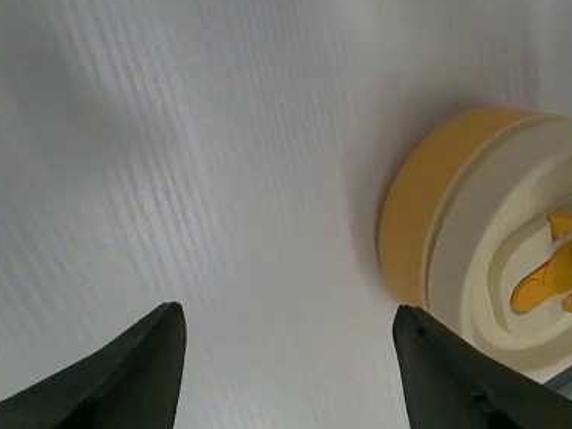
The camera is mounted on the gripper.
camera depth of the spot at (25,239): 8 inches
the spot at (370,111) z distance from camera: 10 inches
the spot at (138,91) depth estimate: 9 inches
the spot at (298,149) z-depth: 10 inches
depth at the spot at (284,132): 10 inches
